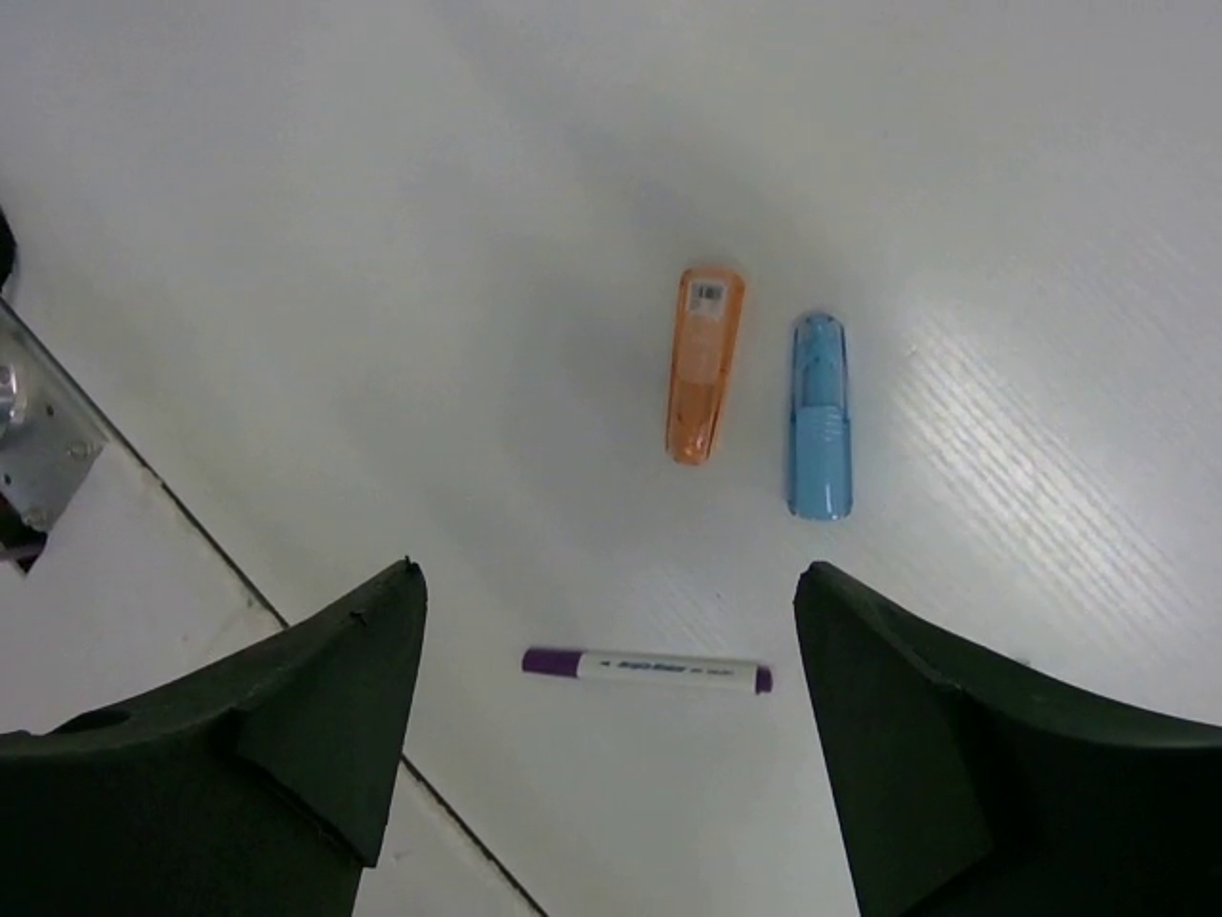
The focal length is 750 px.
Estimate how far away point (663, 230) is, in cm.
32.6
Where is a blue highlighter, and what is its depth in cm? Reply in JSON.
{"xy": [821, 449], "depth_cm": 31.1}
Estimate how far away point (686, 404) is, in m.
0.326
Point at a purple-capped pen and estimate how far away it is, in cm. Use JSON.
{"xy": [566, 663], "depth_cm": 37.0}
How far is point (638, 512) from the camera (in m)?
0.351
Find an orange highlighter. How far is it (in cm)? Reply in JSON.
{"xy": [711, 291], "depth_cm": 31.3}
